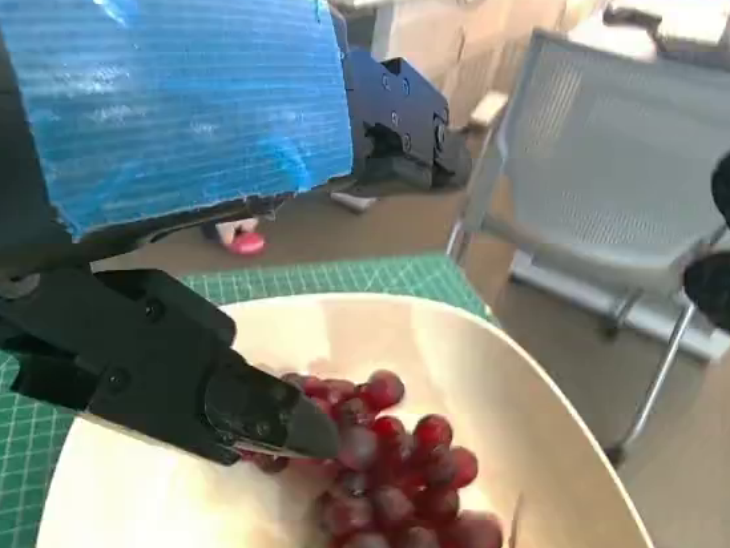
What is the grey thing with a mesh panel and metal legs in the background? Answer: A chair
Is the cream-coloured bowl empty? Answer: No, it has dark red grapes in it.
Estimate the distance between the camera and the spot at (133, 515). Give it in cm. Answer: 21.6 cm
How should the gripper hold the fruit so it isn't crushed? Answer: Gently, with light pressure
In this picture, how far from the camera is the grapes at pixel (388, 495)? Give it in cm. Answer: 22.5 cm
